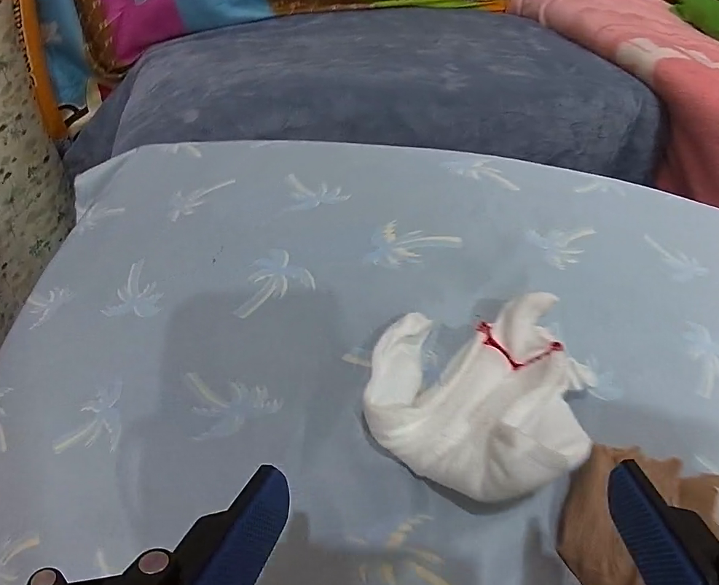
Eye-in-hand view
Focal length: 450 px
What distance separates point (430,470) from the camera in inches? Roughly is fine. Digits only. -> 6
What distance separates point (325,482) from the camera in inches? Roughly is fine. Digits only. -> 7
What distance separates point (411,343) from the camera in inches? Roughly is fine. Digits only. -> 8
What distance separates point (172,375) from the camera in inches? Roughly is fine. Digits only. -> 8
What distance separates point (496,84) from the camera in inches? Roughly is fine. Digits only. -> 18
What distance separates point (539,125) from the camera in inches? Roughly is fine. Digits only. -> 19
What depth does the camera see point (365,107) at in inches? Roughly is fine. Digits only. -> 16
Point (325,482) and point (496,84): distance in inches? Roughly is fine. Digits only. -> 18
